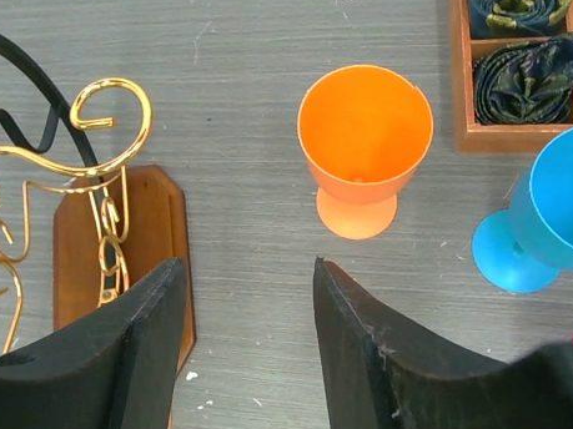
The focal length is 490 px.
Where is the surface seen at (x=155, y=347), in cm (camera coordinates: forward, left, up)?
(10.3, 2.8, -2.8)

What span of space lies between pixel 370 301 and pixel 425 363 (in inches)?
1.41

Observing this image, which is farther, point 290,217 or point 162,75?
point 162,75

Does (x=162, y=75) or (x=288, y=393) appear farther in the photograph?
(x=162, y=75)

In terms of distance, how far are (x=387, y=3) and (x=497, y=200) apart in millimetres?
236

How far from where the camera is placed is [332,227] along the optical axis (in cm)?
46.1

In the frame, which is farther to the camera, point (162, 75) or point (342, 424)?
point (162, 75)

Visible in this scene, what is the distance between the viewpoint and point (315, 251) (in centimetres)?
46.0

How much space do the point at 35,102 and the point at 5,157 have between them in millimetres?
71

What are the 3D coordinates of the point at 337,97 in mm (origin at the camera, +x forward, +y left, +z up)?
(341, -35, 81)

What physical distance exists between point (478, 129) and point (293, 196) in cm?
17.3

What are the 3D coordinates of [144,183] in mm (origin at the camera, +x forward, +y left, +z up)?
(478, 141, 30)

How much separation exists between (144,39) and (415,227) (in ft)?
1.18

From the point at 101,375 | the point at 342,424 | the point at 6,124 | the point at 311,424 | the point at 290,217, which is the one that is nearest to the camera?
the point at 101,375

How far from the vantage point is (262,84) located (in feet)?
1.68

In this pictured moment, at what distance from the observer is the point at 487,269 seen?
0.44m

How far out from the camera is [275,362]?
0.44 metres

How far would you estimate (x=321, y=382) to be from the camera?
428mm

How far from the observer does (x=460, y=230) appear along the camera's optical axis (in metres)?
0.45

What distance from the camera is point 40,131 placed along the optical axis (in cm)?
52.7

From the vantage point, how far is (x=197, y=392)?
43.6 centimetres

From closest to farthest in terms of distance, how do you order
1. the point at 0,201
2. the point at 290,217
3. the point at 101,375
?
1. the point at 101,375
2. the point at 290,217
3. the point at 0,201

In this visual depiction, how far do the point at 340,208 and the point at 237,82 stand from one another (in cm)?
17.6
